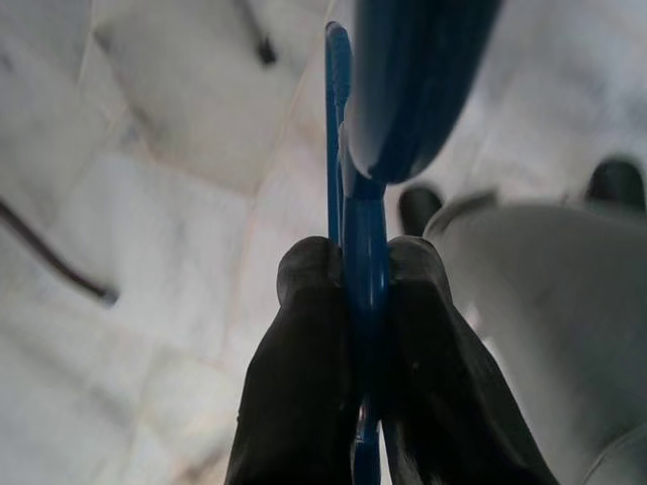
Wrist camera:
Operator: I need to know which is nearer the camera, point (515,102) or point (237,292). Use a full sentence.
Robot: Between point (237,292) and point (515,102), the nearer to the camera turns out to be point (515,102).
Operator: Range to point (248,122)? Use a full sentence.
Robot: Relative to the camera, point (248,122) sits at a depth of 23.8 in.
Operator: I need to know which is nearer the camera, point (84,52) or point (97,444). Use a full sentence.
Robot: Between point (84,52) and point (97,444), the one more in the foreground is point (84,52).
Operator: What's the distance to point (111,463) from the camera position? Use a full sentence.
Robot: The distance from the camera to point (111,463) is 30.6 in.
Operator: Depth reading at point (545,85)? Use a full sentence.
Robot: Point (545,85) sits 21.9 in from the camera.
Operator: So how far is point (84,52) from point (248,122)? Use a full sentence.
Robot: In the real scene, point (84,52) and point (248,122) are separated by 10.6 in, point to point.
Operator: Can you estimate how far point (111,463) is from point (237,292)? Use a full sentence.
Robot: Measured in 3D, the distance from point (237,292) to point (111,463) is 17.5 in.
